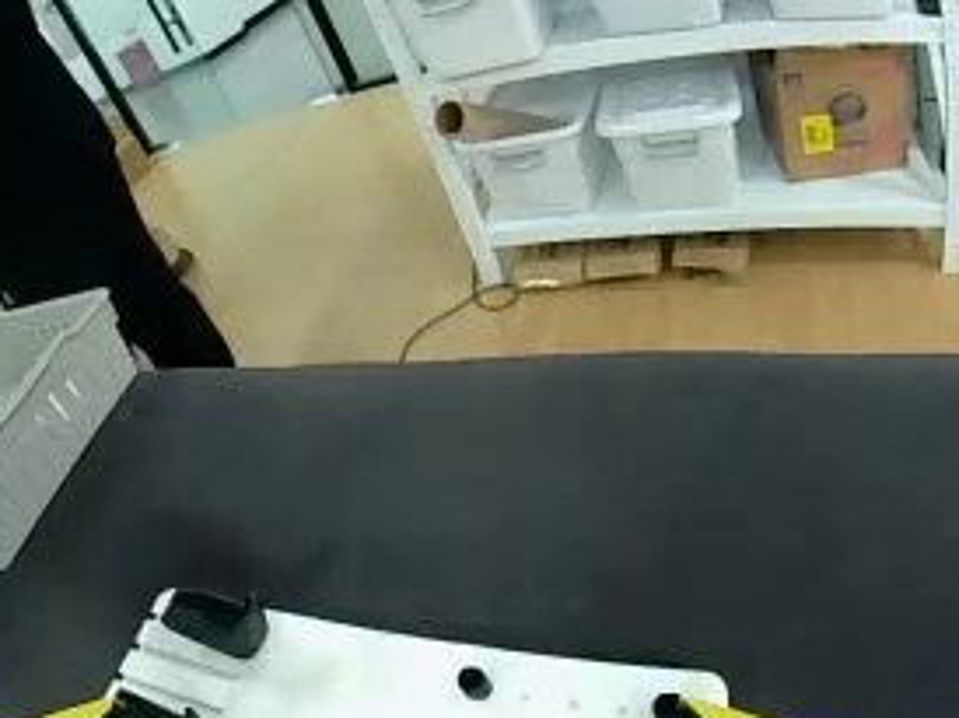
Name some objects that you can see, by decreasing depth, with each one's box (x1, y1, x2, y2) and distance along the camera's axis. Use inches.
cardboard box: [508, 245, 588, 291], 70.0 in
cardboard box: [584, 238, 662, 280], 65.4 in
cardboard box: [668, 231, 749, 273], 61.1 in
white storage bin: [458, 81, 602, 217], 60.9 in
white storage bin: [595, 63, 742, 210], 53.3 in
white metal shelf: [483, 112, 945, 249], 50.5 in
cardboard box: [752, 46, 914, 182], 50.4 in

